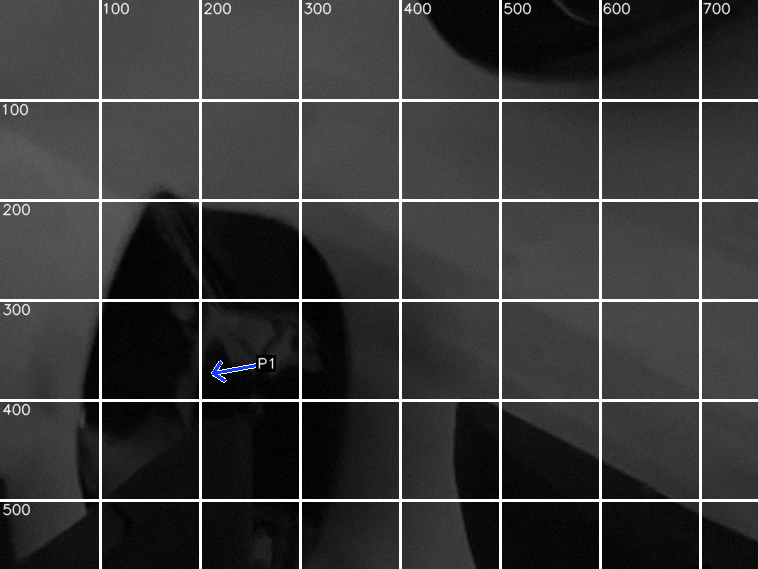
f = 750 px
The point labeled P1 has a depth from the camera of 0.16 m.
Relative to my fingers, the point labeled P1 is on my left.
